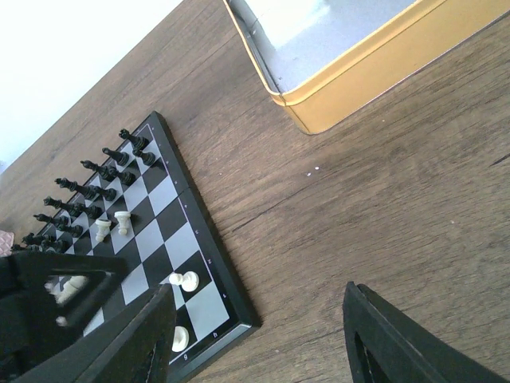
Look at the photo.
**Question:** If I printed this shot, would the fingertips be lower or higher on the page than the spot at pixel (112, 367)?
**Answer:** higher

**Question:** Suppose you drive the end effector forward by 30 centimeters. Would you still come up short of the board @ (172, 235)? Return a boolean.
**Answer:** false

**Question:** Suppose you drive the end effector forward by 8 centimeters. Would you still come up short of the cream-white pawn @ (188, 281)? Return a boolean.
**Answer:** true

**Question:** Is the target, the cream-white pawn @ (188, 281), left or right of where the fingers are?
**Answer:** left

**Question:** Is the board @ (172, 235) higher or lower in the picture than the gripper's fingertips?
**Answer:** higher

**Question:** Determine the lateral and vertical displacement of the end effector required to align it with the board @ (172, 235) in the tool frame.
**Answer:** left by 7.9 centimeters and down by 8.7 centimeters

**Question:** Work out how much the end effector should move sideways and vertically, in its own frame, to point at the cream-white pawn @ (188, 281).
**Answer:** left by 5.6 centimeters and down by 10.0 centimeters

